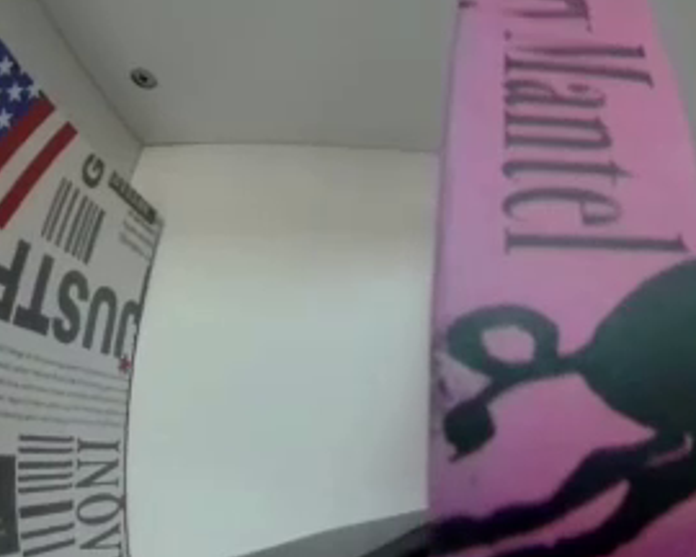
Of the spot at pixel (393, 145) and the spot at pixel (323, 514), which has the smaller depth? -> spot at pixel (323, 514)
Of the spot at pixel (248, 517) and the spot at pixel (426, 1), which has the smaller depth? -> spot at pixel (426, 1)
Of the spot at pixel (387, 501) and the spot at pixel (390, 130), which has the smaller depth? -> spot at pixel (387, 501)
